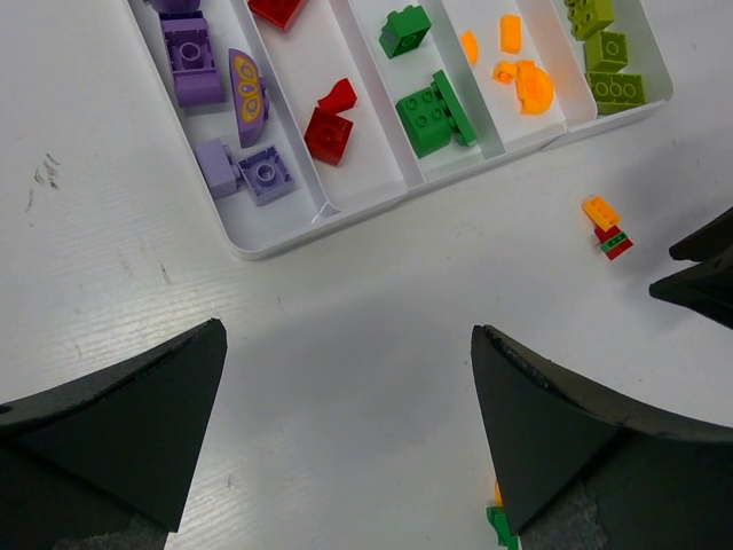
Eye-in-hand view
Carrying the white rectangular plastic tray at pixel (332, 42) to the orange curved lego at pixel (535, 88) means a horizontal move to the right in the frame.
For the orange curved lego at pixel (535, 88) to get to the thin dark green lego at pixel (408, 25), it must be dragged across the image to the left.
